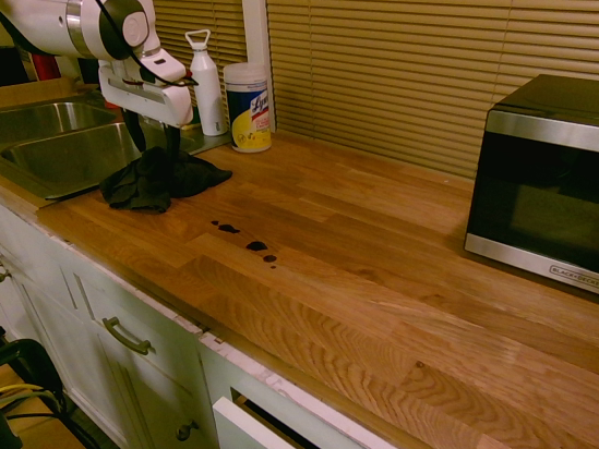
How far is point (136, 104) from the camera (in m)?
0.795
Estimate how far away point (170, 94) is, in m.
0.733
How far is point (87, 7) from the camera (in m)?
0.591
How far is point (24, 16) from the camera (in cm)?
59.5
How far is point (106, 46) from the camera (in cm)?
61.5
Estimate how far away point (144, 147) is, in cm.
89.3
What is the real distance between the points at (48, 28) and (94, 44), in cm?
6.2
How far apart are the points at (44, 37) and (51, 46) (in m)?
0.014
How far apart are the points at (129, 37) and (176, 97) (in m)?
0.125
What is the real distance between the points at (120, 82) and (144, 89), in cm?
6.1
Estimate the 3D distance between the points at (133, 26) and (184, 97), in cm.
14.1
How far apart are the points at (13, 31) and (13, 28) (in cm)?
0.4
